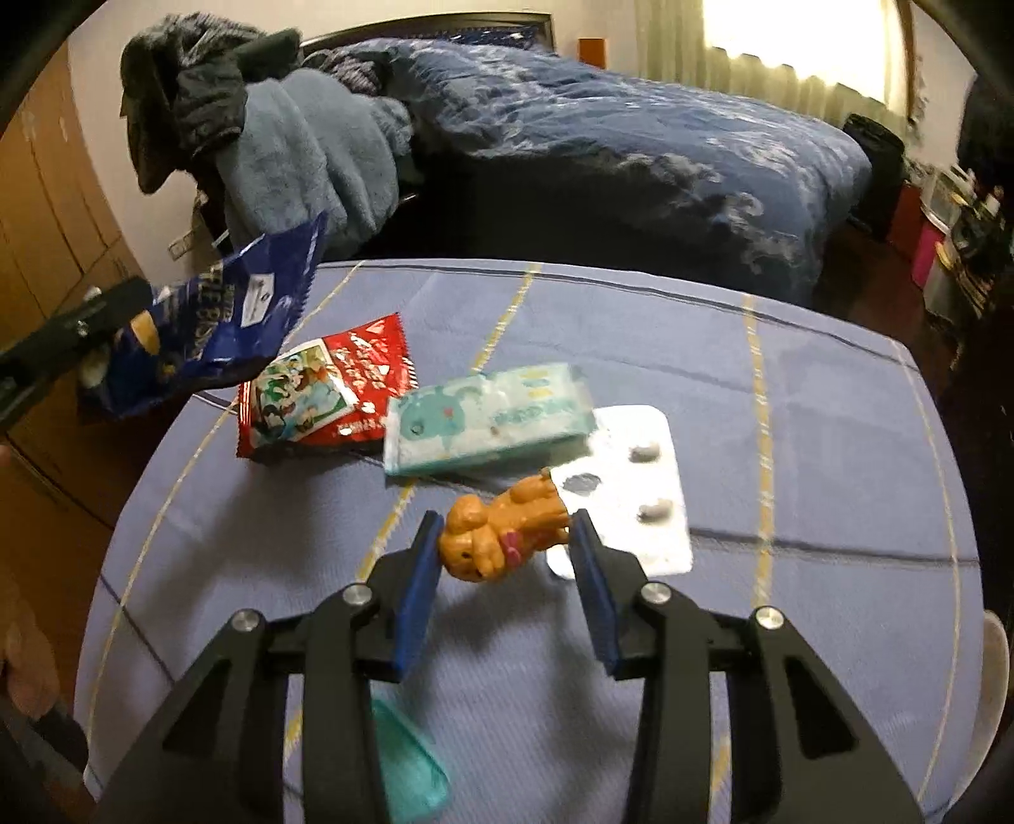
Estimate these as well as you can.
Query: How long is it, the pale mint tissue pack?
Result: 9.5 centimetres
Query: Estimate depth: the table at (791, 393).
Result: 18.1 centimetres
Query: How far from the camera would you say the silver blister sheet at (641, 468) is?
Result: 16.3 centimetres
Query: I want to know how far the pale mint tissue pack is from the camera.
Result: 16.6 centimetres
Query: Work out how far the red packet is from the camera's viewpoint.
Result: 17.8 centimetres
